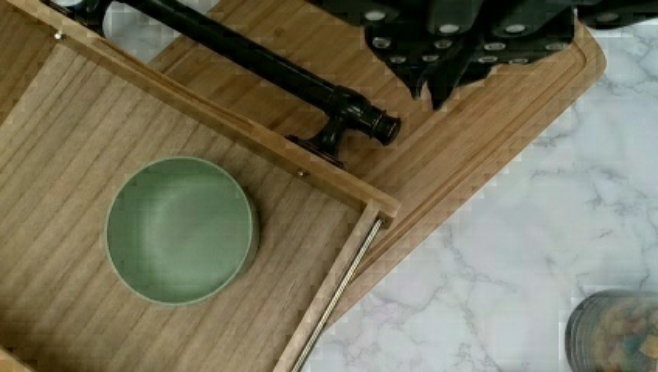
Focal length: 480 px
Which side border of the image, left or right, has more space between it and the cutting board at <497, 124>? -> left
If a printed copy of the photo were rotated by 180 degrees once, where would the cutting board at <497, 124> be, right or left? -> left
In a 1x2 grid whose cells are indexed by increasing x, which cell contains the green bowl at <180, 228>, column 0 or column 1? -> column 0
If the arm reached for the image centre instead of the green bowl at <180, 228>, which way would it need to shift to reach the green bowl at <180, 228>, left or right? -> left
